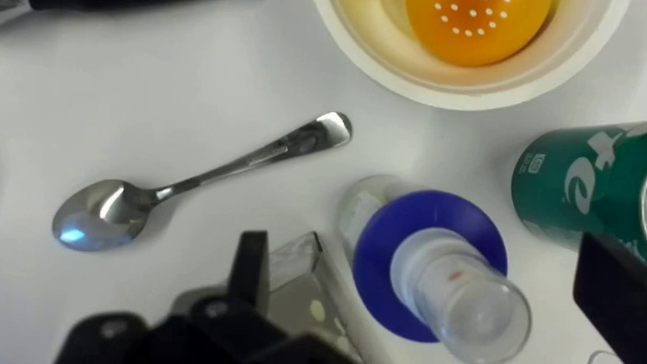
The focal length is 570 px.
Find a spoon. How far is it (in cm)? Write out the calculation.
Pixel: (100, 220)
Opposite edges: (52, 231), (350, 138)
Span in the image = sqrt((350 - 52)**2 + (231 - 138)**2) = 312 px
Real span ~ 17.5 cm
Distance = focal length * real span / span in the image = 570 * 17.5 / 312 = 32.0 cm
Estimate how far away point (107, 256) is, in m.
0.33
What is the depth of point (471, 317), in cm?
13.4
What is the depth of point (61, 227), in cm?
32.1
